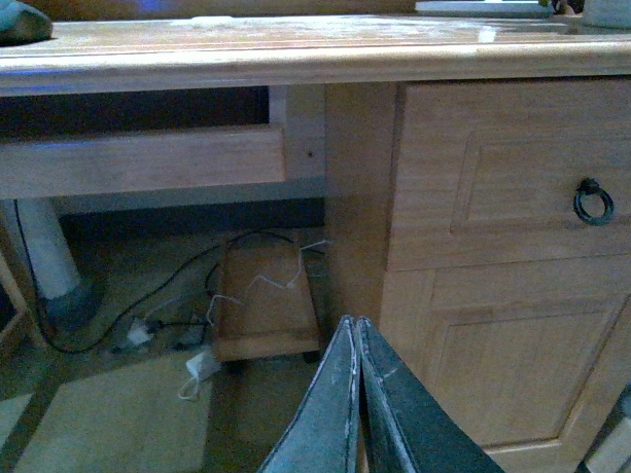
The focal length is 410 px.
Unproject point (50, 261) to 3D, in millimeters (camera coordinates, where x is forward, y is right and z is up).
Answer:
(1146, -743, -71)

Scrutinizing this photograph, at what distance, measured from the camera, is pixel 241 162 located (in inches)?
13.51

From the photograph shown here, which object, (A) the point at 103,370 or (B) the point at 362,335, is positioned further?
(A) the point at 103,370

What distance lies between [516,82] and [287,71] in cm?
18.9

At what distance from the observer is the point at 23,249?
110.0cm

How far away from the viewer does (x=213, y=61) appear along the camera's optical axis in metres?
0.291

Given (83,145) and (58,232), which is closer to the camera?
(83,145)

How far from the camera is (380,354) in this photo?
8.4 cm

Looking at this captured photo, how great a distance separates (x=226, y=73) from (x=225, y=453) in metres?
0.817

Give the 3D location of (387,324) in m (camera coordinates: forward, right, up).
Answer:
(0.492, 0.087, -0.106)

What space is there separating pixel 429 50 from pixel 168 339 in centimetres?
111.4

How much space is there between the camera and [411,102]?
336 mm

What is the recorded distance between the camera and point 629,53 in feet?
1.028

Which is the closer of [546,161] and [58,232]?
[546,161]

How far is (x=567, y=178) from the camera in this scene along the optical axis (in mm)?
390

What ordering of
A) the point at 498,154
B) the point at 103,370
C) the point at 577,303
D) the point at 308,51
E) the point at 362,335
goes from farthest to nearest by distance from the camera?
1. the point at 103,370
2. the point at 577,303
3. the point at 498,154
4. the point at 308,51
5. the point at 362,335

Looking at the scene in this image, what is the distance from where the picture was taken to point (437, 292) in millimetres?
465

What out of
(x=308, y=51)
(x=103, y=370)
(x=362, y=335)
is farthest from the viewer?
(x=103, y=370)

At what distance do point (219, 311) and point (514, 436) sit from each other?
2.437 ft

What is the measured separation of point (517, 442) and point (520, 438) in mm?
16

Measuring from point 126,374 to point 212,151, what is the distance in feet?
3.151

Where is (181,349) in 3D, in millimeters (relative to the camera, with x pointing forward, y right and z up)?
(1156, -378, -319)

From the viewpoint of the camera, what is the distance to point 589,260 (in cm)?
45.8
